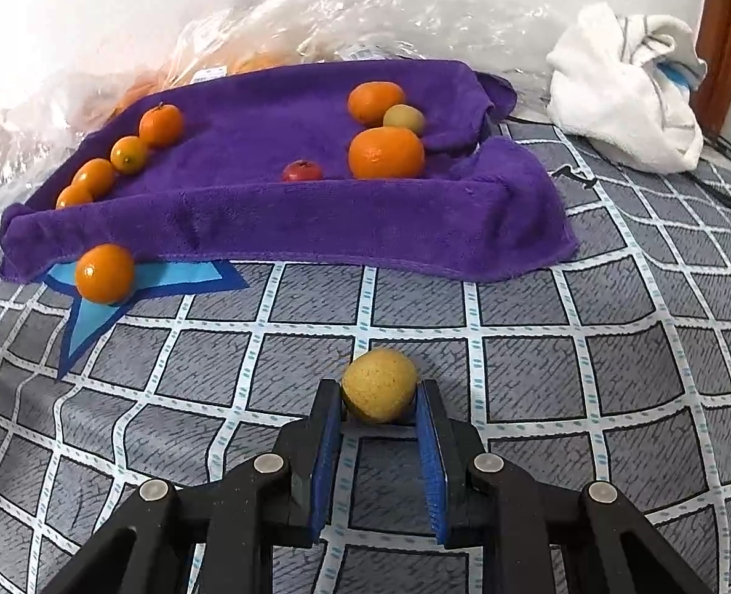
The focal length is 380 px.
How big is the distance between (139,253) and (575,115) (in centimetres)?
29.2

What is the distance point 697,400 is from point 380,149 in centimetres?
18.1

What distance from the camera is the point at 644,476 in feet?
0.298

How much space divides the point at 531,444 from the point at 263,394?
0.311ft

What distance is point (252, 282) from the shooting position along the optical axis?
0.168m

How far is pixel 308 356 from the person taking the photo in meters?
0.141

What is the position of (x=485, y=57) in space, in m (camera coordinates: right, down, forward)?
(0.122, -0.249, 0.323)

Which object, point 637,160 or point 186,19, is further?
point 186,19

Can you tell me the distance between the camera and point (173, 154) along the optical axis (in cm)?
26.4

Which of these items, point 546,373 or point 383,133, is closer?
point 546,373

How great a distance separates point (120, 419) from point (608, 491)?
0.162m

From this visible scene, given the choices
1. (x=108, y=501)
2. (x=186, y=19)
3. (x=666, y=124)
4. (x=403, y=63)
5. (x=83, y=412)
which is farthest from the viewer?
(x=186, y=19)

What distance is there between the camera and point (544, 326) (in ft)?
0.448

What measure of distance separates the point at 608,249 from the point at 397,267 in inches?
4.03

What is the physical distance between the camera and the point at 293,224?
0.533ft

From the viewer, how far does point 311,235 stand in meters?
0.164

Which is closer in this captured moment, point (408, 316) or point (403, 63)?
point (408, 316)

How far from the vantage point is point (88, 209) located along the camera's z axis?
0.558ft

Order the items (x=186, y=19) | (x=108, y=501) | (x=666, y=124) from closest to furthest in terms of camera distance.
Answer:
(x=108, y=501), (x=666, y=124), (x=186, y=19)

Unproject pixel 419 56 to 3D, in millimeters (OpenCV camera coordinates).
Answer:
(47, -221, 295)

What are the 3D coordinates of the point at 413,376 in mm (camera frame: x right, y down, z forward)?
(15, 25, 116)

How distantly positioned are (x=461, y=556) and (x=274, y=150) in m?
0.251

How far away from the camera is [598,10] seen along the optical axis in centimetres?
21.2
